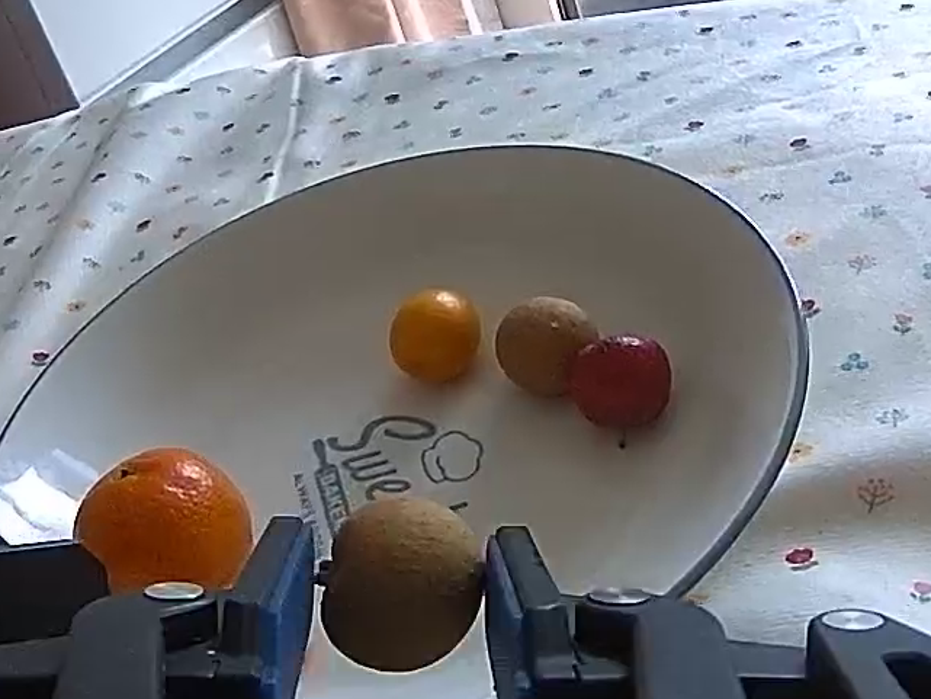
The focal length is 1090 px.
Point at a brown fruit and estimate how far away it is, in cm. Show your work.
Position in the image: (403, 574)
Opposite edges: (391, 672), (415, 499)
Span in pixels = √((415 − 391)² + (672 − 499)²) = 175 px
Actual span ≈ 2.1 cm
Depth = focal length × actual span ÷ span in pixels = 1090 × 2.1 ÷ 175 = 13.1 cm
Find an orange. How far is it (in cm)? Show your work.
Position in the image: (434, 332)
Opposite edges: (389, 327), (479, 345)
Span in pixels = √((479 − 389)² + (345 − 327)²) = 92 px
Actual span ≈ 2.5 cm
Depth = focal length × actual span ÷ span in pixels = 1090 × 2.5 ÷ 92 = 29.6 cm
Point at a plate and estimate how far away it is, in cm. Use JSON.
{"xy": [249, 352], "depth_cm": 32.3}
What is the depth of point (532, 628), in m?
0.101
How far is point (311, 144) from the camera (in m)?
0.465
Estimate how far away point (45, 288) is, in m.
0.416
